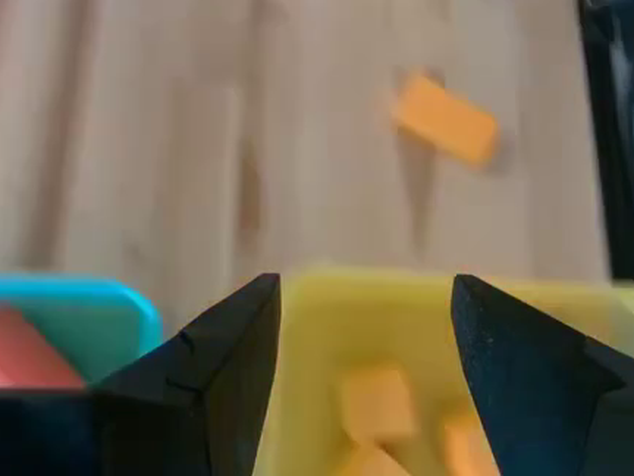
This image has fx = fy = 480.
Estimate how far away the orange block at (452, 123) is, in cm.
28.5
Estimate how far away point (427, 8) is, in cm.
31.5
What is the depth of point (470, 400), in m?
0.26
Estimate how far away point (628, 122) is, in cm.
31.2
